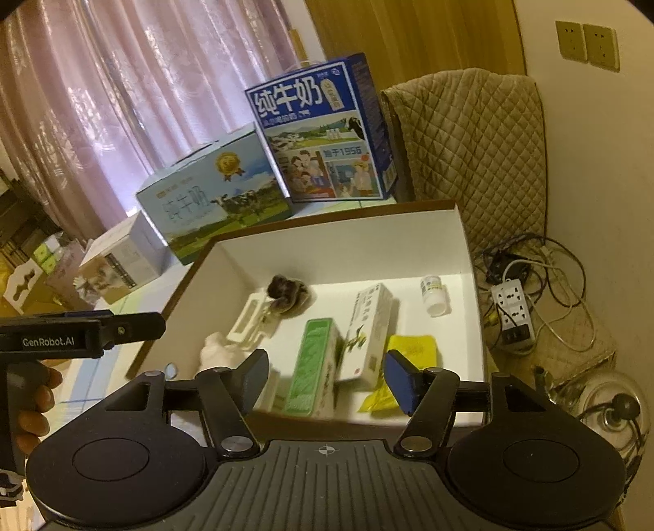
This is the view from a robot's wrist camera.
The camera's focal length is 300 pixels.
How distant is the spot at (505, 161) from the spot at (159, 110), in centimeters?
About 147 cm.
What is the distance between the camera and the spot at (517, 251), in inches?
It's 29 in away.
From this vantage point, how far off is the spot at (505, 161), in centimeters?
61 cm or so.
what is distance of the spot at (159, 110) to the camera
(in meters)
It's about 1.16 m away.
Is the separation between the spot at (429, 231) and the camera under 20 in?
yes
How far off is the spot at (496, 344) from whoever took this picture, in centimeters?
Its depth is about 58 cm.
